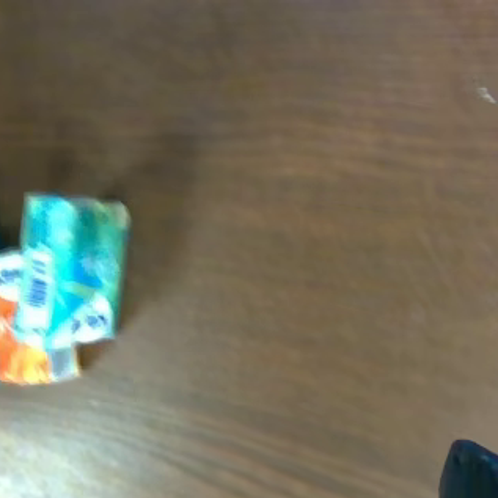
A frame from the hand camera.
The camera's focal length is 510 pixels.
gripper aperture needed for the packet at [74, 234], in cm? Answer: Around 4.9 cm.
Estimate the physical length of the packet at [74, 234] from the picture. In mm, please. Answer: Around 74 mm.
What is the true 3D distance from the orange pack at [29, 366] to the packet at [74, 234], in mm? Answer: Around 92 mm.
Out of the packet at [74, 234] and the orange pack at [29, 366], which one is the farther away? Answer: The orange pack.
